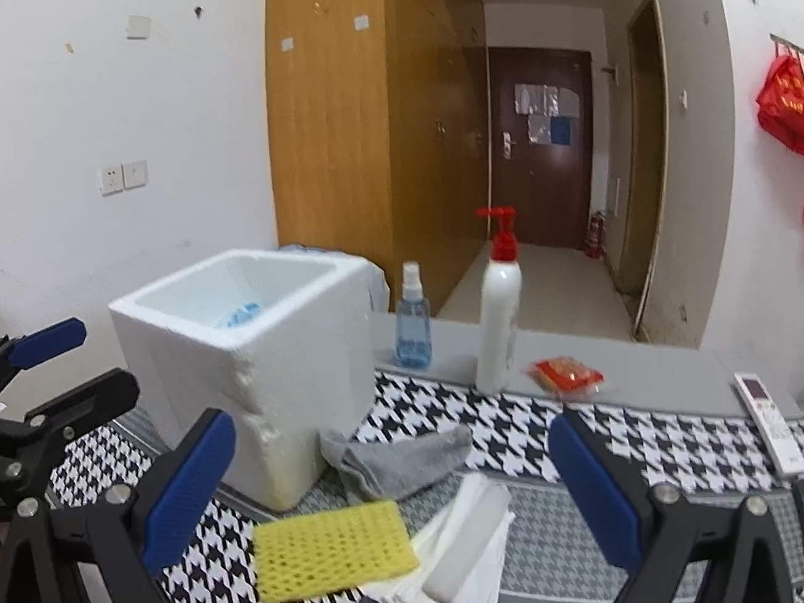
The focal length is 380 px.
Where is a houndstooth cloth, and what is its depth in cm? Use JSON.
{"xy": [669, 440], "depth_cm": 29.6}
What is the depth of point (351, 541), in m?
0.23
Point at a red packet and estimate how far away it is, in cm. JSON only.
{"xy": [567, 375], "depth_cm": 38.8}
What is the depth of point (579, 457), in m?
0.09
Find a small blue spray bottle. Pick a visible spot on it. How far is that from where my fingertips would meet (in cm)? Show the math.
Where the fingertips would meet: at (393, 408), depth ≈ 12.9 cm
Small blue spray bottle: at (412, 322), depth ≈ 44.4 cm
Ahead = object depth - fingertip depth = 44.4 - 12.9 = 31.5 cm
Right of the fingertips ≈ 2.5 cm
Down from the fingertips ≈ -1.4 cm
Distance = sqrt(ahead^2 + right^2 + down^2) = sqrt(31.5^2 + 2.5^2 + (-1.4)^2) = 31.6 cm
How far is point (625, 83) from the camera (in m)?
2.13
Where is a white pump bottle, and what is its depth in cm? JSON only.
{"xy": [499, 316], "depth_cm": 36.6}
